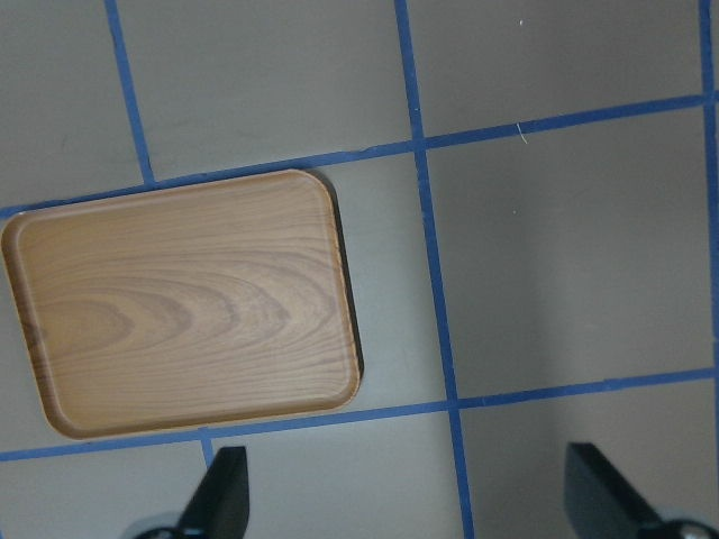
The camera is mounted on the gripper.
The gap between the jaw tips and the tray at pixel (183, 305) is about 36.9 cm.
